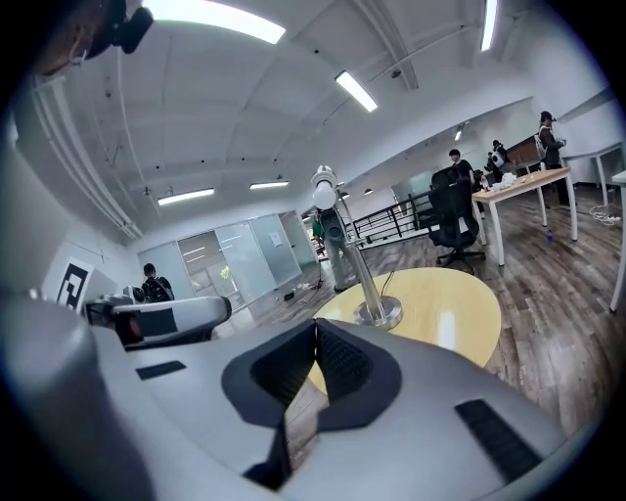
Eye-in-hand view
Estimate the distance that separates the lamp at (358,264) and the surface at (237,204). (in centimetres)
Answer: 496.5 centimetres
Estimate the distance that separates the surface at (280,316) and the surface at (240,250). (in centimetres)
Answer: 270.2 centimetres
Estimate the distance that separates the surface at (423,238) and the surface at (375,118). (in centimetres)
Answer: 333.1 centimetres
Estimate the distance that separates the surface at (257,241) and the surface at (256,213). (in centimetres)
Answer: 95.0 centimetres
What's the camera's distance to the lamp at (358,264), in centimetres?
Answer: I'd estimate 40.5 centimetres.
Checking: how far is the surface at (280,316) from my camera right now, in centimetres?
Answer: Maybe 240.2 centimetres.
